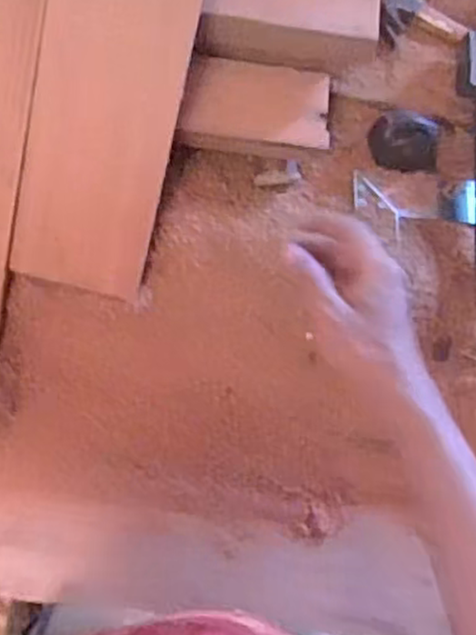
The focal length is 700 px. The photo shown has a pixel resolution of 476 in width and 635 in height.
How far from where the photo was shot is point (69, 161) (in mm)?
536

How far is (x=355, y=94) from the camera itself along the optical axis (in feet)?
2.113

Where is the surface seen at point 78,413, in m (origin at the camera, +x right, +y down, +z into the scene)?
(-0.154, 0.091, 0.675)

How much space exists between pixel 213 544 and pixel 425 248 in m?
0.347

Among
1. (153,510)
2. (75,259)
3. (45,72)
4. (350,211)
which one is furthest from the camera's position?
(153,510)

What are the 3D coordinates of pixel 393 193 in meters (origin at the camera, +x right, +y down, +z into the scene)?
(0.142, -0.114, 0.641)

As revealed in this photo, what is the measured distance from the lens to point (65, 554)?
2.273ft

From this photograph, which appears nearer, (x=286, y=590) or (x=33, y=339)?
(x=33, y=339)

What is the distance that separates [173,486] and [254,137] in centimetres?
34.2

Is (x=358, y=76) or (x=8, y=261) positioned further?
(x=358, y=76)

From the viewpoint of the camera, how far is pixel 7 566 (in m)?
0.687

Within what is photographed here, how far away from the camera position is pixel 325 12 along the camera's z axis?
20.74 inches

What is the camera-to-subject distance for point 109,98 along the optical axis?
51.3cm

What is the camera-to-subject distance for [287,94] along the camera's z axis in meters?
0.576

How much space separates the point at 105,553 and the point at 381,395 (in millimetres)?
366

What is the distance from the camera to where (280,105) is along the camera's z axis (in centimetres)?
57.7

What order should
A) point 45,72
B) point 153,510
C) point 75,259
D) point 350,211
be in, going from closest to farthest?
point 45,72 → point 75,259 → point 350,211 → point 153,510

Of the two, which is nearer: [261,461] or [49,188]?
[49,188]

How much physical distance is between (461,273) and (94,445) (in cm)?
37.8

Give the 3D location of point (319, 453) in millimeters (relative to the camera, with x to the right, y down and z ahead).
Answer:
(76, 128, 694)

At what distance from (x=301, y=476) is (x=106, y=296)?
265mm

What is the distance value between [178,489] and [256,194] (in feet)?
0.961

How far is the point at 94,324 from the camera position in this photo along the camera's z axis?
2.037 ft
